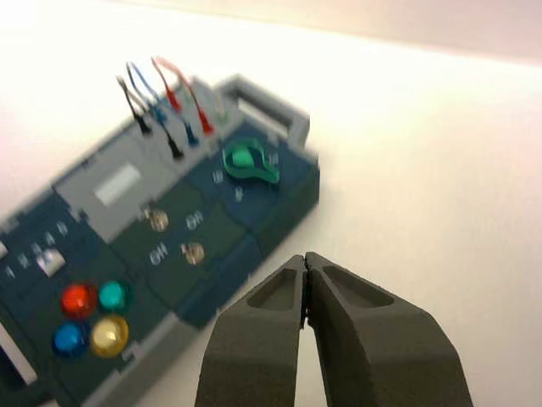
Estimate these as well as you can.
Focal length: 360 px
Operator: How far is the spot at x=233, y=286 to the knob at pixel x=249, y=162? Use inches.
Robot: 5.1 inches
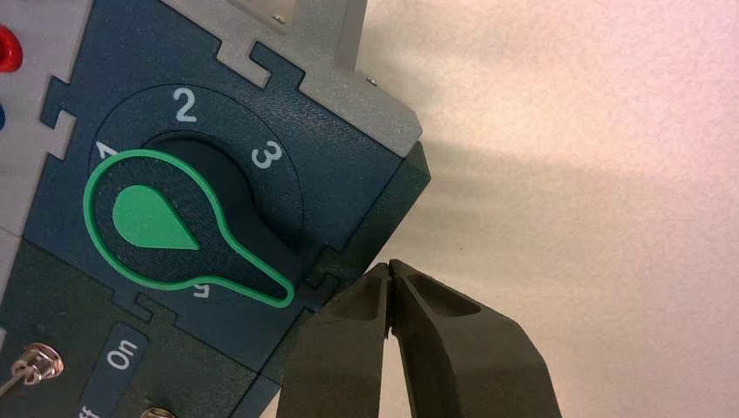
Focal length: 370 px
Operator: How far is the green knob at pixel x=158, y=219 to the spot at x=132, y=184? Use inches.
Robot: 0.5 inches
